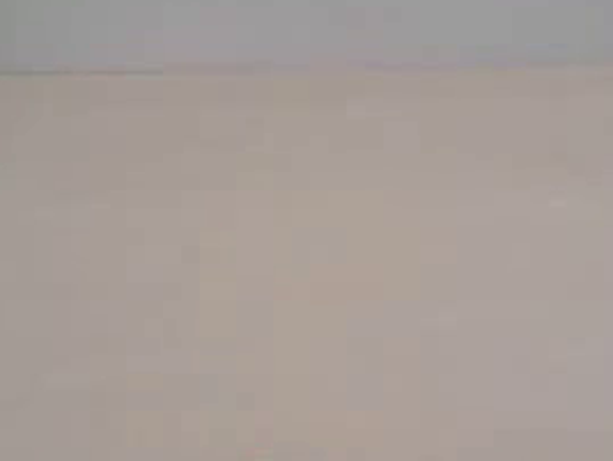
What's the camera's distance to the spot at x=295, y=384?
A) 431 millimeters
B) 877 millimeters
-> A
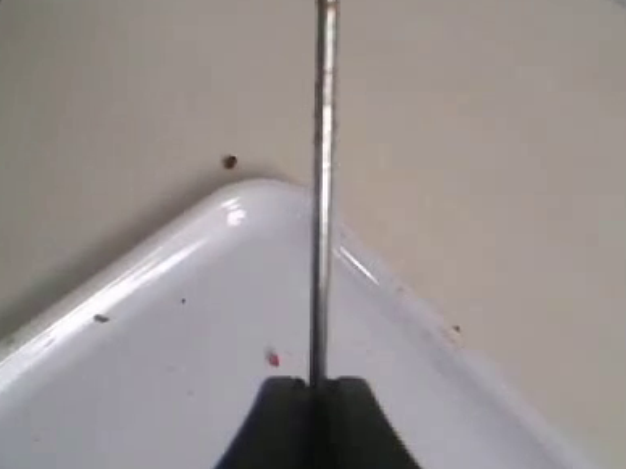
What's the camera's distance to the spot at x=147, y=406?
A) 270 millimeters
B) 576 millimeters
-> A
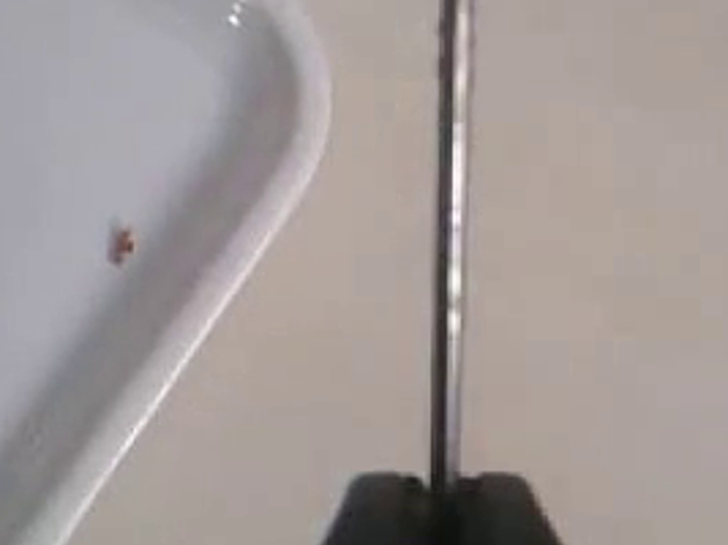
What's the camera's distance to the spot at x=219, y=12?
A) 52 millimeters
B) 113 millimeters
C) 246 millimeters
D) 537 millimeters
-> C
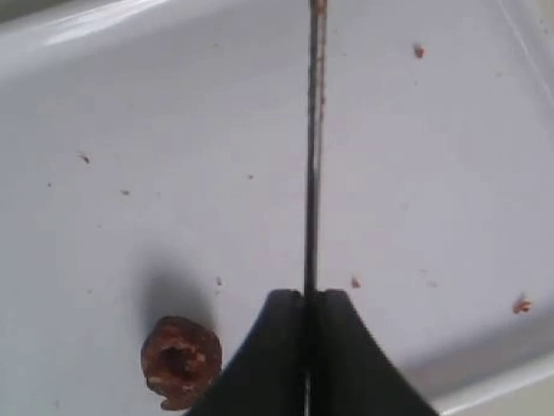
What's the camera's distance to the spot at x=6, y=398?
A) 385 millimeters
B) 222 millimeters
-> B
